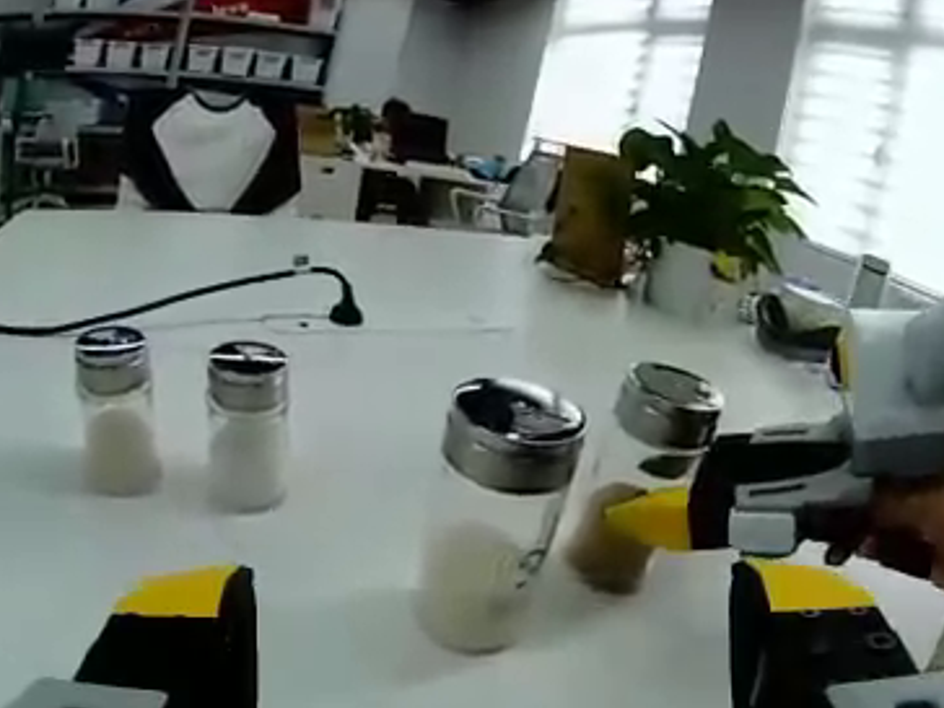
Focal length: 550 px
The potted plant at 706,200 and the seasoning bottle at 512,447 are 83 centimeters apart.
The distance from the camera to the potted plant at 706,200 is 88 centimeters.
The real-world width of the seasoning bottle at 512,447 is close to 5 centimeters.
